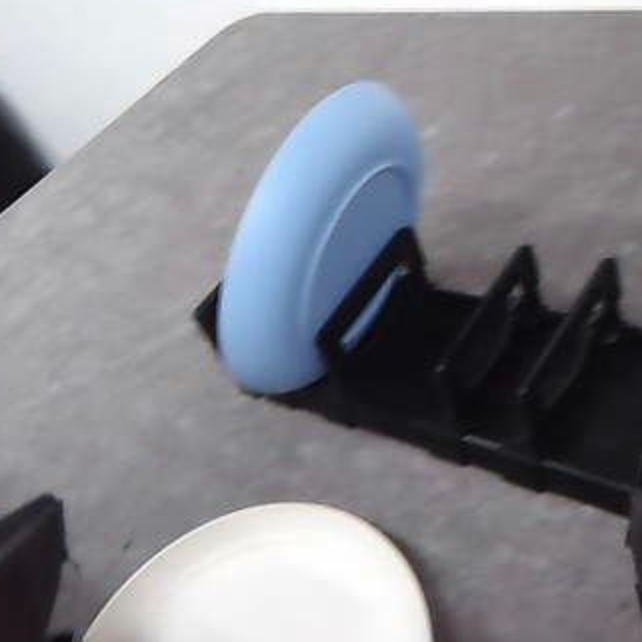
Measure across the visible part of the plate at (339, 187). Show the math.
Real size ≈ 18.2 cm
Opposite edges: (231, 372), (399, 102)
Size in the image = √((399 - 231)² + (372 - 102)²) = 318 px
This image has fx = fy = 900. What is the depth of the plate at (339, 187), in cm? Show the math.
Distance from the camera = focal length × real size / size in the image = 900 × 18.2 / 318 = 51.5 cm
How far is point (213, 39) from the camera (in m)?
1.120
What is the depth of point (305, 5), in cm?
106.8
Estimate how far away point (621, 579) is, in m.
0.440
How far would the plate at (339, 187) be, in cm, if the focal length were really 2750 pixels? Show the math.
Distance from the camera = focal length × real size / size in the image = 2750 × 18.2 / 318 = 157.4 cm
